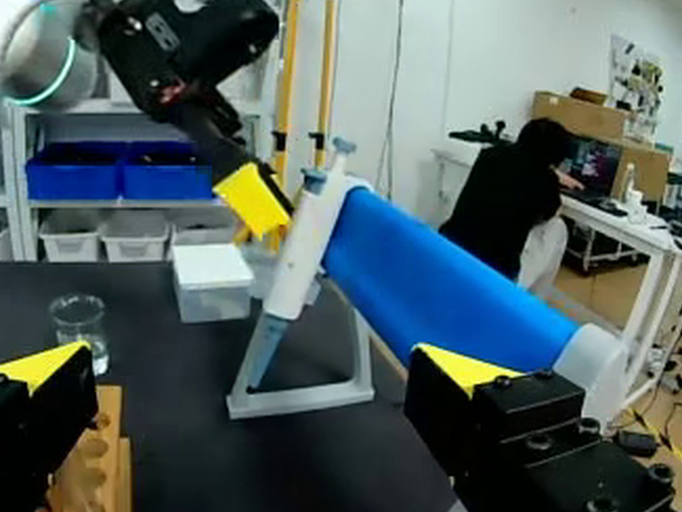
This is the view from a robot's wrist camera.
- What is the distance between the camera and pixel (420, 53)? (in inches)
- 100.7 in
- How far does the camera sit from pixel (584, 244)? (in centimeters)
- 287.7 cm
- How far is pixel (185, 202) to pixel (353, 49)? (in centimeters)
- 135.4 cm
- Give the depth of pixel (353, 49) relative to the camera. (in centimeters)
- 237.1 cm
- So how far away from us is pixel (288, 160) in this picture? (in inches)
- 95.9 in
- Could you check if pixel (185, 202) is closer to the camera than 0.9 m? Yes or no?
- no
